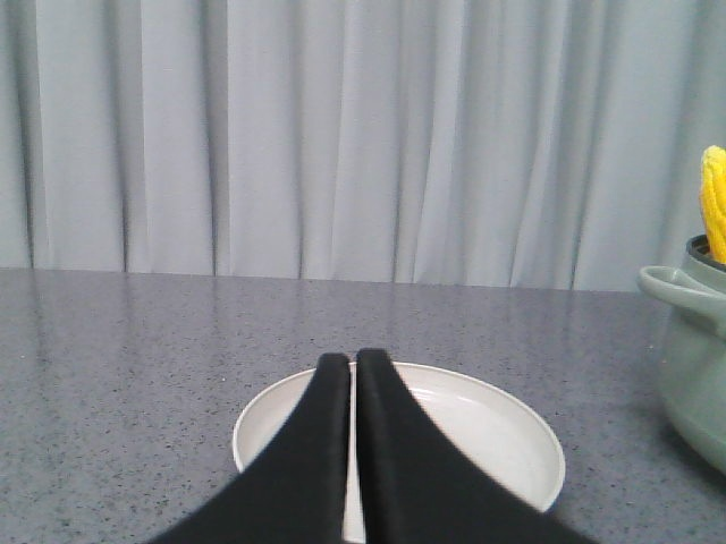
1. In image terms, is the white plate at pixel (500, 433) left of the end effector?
no
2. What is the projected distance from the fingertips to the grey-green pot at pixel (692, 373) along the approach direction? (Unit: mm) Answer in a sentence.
In the pointing direction, the distance still to close between the jaws and the grey-green pot at pixel (692, 373) is 190mm.
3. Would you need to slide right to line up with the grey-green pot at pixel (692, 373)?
yes
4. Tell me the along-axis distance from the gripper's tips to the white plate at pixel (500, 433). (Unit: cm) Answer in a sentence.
The approach depth from the fingertips to the white plate at pixel (500, 433) is about 19.8cm.
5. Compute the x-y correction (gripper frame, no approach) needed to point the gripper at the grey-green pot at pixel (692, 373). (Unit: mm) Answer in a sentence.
The alignment correction needed for the grey-green pot at pixel (692, 373) in the gripper's own frame is 212mm right and 128mm down.
